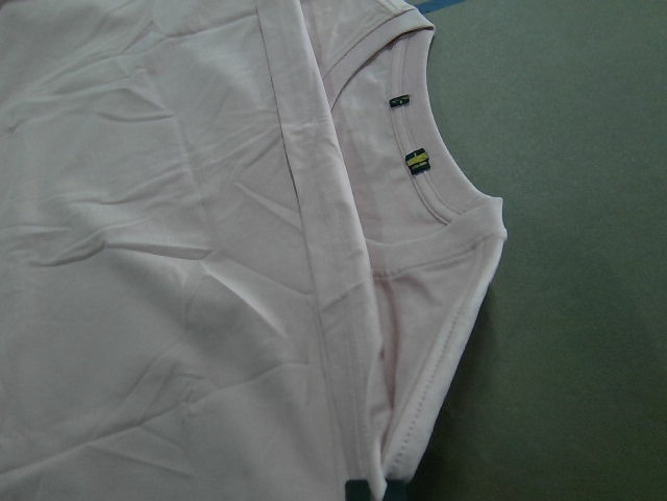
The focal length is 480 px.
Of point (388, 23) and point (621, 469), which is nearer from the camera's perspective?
point (621, 469)

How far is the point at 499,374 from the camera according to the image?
22.9cm

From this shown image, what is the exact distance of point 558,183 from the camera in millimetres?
257

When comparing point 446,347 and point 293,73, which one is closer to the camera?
point 446,347

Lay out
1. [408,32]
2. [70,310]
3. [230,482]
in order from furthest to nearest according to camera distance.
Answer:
[408,32] → [70,310] → [230,482]

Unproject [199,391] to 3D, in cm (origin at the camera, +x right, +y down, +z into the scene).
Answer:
(-7.2, 7.6, 25.6)

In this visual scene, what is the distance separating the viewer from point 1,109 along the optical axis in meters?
0.384

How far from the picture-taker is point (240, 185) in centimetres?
30.0

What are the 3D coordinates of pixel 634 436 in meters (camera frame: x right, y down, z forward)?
(0.129, 0.081, 0.207)

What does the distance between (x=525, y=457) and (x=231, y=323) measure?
0.159 meters

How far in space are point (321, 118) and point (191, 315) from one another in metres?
0.142

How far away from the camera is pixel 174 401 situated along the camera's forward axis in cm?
25.7

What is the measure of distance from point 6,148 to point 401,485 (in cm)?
36.9

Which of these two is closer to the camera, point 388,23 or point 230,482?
point 230,482

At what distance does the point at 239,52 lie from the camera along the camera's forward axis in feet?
1.139

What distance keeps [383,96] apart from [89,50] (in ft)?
0.826

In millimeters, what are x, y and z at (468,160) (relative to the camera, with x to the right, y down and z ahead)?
(76, -50, 274)

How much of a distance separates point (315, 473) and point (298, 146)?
18.3cm

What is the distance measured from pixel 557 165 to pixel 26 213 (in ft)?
1.121

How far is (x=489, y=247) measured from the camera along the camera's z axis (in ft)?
0.790

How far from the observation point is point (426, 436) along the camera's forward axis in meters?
0.188

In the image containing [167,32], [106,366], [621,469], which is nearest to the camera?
[621,469]

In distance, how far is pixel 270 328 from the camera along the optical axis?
0.259m
